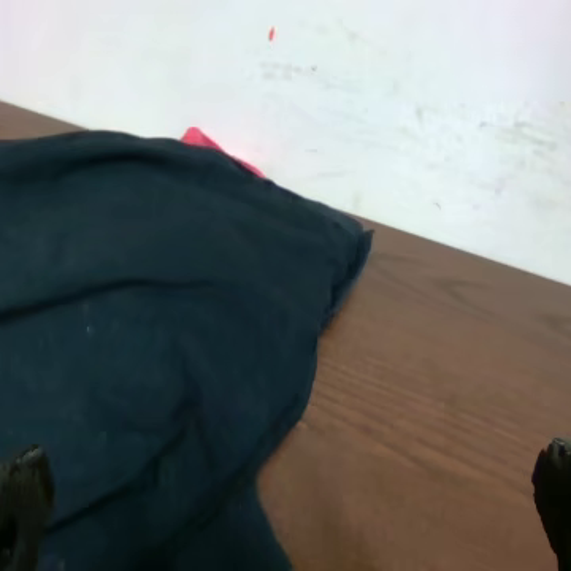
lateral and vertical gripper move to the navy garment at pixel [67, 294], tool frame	Left: 4.5 inches, down: 1.8 inches.
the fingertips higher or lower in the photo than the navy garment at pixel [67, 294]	Lower.
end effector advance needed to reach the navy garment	6.2 inches.
